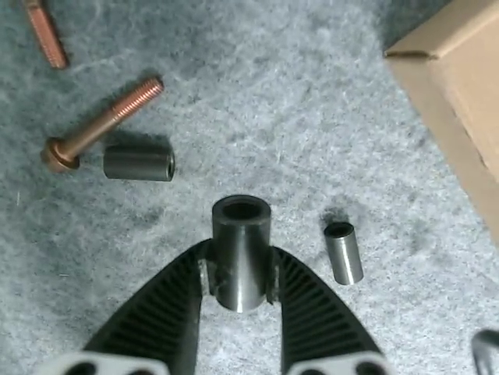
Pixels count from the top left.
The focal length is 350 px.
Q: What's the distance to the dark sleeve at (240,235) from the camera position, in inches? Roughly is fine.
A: 4 in
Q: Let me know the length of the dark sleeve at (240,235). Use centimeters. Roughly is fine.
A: 4 cm
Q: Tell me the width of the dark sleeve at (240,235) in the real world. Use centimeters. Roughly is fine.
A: 2 cm
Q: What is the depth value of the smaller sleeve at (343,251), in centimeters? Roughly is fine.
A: 20 cm
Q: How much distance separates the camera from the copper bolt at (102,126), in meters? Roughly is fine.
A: 0.18 m
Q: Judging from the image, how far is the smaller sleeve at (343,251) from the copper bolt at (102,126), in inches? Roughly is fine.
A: 6 in
